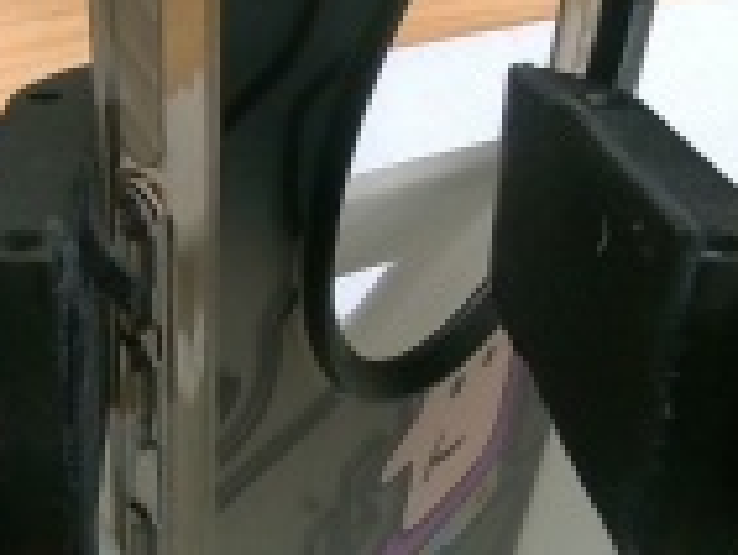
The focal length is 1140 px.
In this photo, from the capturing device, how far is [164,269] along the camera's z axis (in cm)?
8.2

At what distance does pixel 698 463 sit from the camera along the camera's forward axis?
89 millimetres

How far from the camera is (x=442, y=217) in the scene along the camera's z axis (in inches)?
5.30

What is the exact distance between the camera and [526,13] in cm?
37.4

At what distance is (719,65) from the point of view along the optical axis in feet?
1.203

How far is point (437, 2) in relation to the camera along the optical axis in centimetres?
35.8
